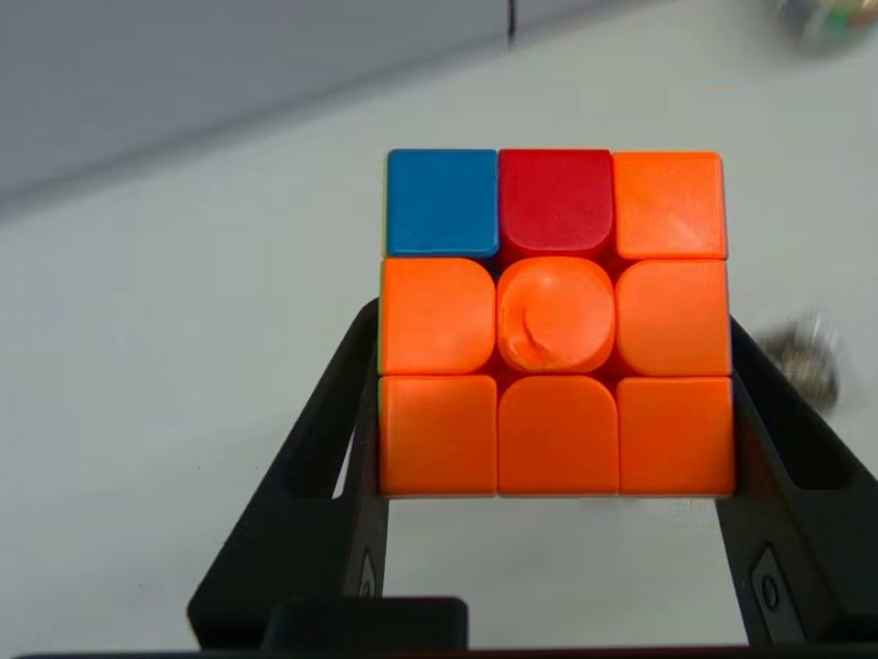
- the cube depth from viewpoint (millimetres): 100
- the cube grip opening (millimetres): 20
